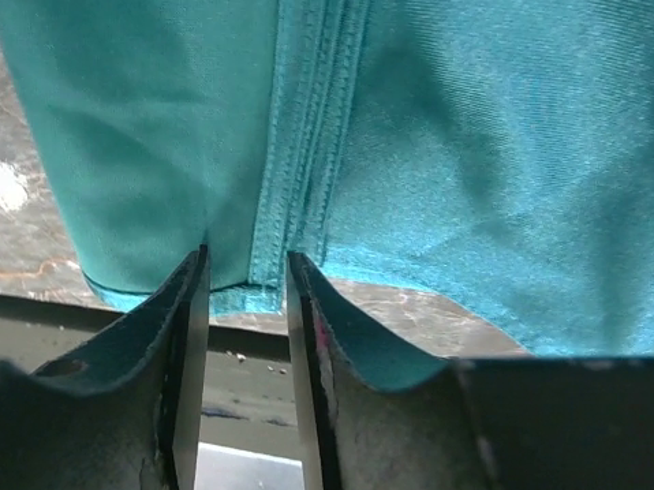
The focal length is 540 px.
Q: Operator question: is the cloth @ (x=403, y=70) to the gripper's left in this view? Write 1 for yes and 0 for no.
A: 0
